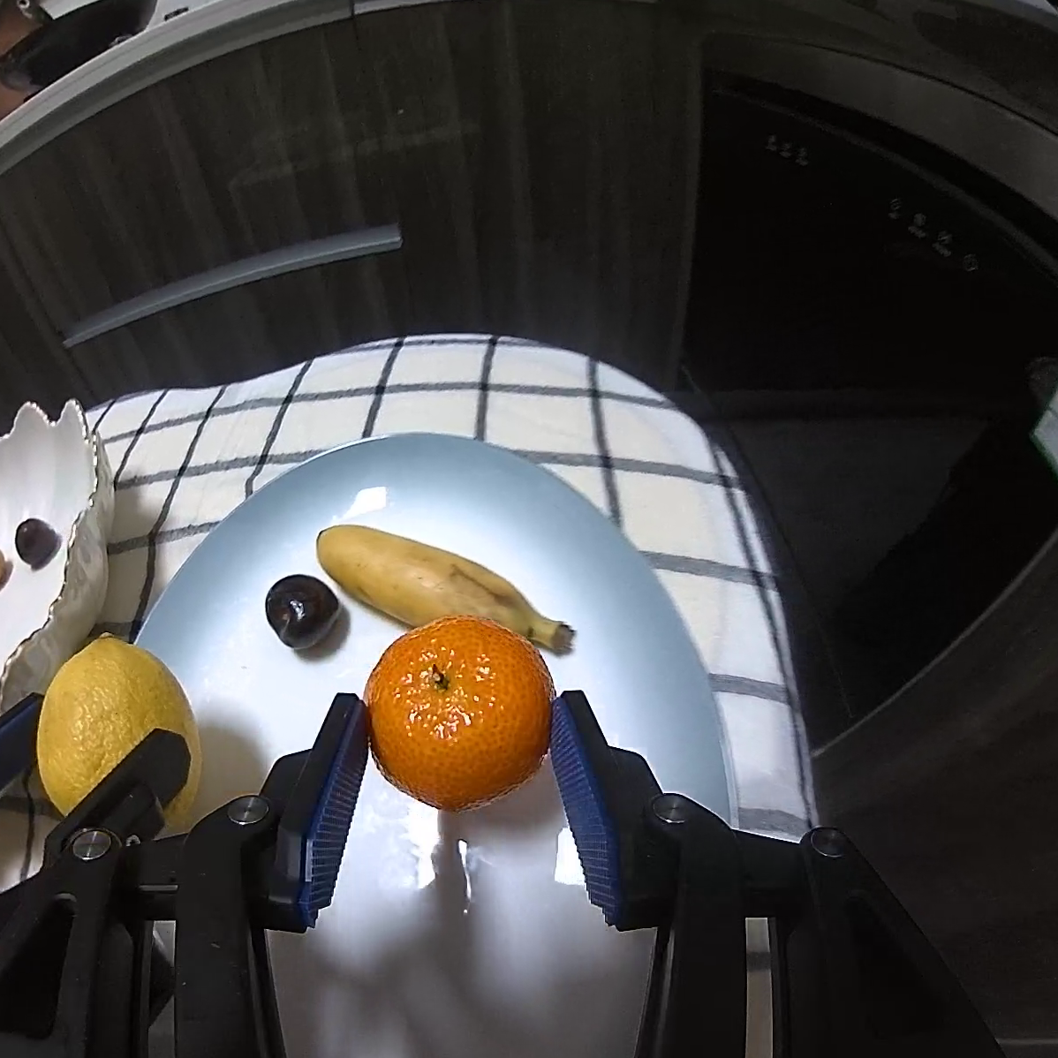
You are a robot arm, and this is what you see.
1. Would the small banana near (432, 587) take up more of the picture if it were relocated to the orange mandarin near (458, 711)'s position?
Yes.
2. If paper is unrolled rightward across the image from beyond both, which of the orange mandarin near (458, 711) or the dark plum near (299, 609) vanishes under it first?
The dark plum.
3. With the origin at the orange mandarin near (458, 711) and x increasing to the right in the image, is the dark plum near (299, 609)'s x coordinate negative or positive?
Negative.
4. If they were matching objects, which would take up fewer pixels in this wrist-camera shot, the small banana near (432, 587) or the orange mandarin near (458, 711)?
The small banana.
